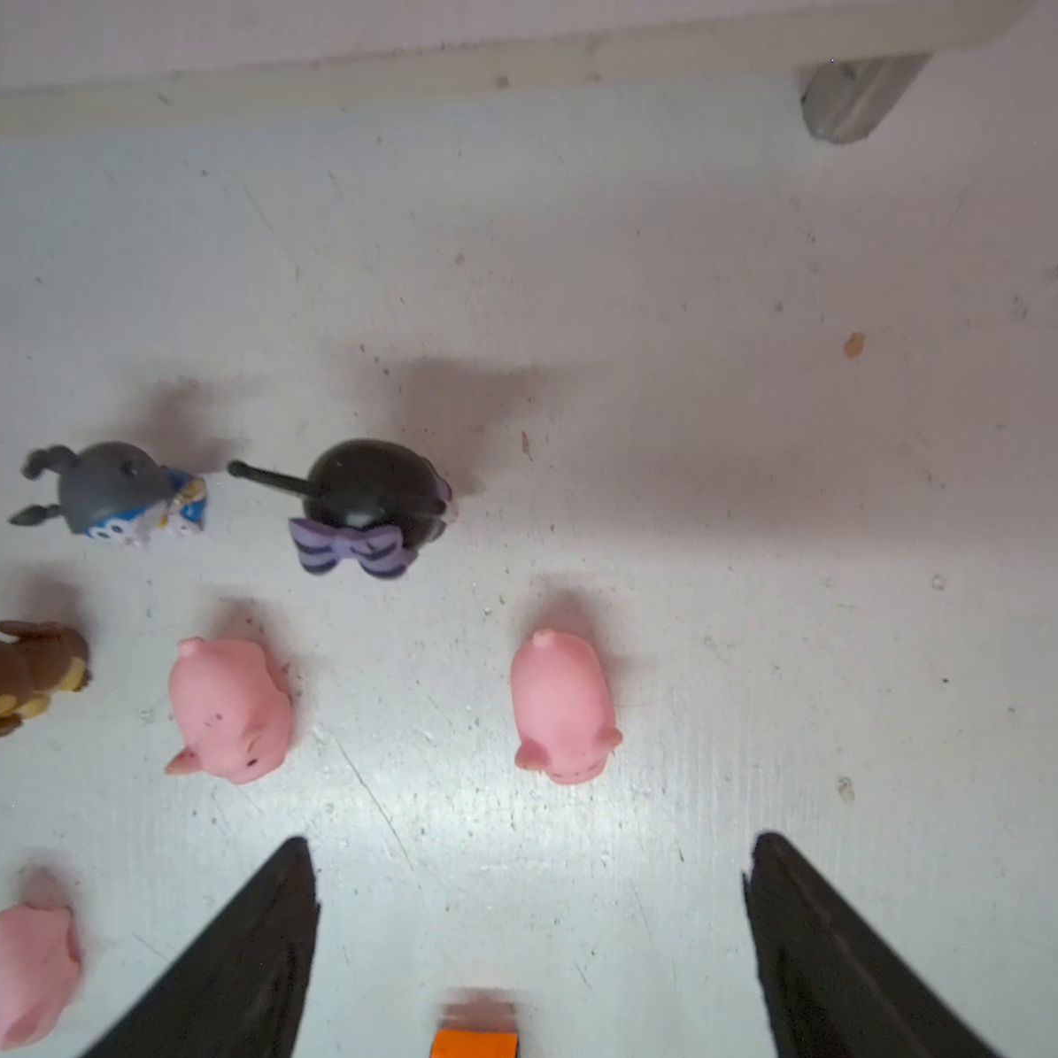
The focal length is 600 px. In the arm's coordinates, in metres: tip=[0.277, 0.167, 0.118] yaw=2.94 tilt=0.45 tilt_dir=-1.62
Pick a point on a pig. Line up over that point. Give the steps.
Pig: pixel (562, 710)
Spot straight below the gripper: (551, 700)
Gap right in the picture ≈ 0.004 m
Gap up in the picture ≈ -0.002 m
Picture right, in the arm's axes = (cos(yaw), sin(yaw)) = (cos(2.94), sin(2.94)) = (-0.980, 0.200)
Picture up, in the arm's axes = (-sin(yaw), cos(yaw)) = (-0.200, -0.980)
Move = gap right × picture right + gap up × picture up = 0.004 × (-0.980, 0.200) + (-0.002) × (-0.200, -0.980) = (-0.004, 0.003) m
Goal = tip + move = (0.277, 0.167) + (-0.004, 0.003) = (0.273, 0.170) m
Distance to move = √((-0.004)² + 0.003²) = 0.005 m
Already lined up (within 0.02 m)? 0.005 < 0.02, so yes
